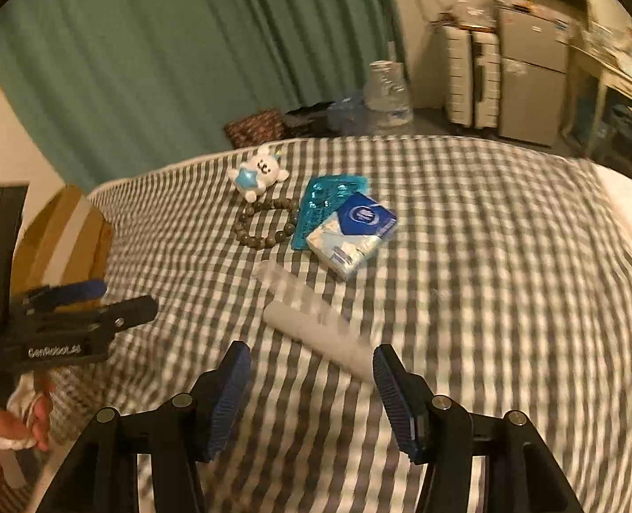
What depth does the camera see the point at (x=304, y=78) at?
around 64.6 inches
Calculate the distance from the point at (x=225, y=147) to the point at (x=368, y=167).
around 50.0 inches
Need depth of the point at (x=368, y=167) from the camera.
around 11.9 inches
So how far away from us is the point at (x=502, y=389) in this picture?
around 5.6 inches
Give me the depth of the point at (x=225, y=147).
around 52.7 inches
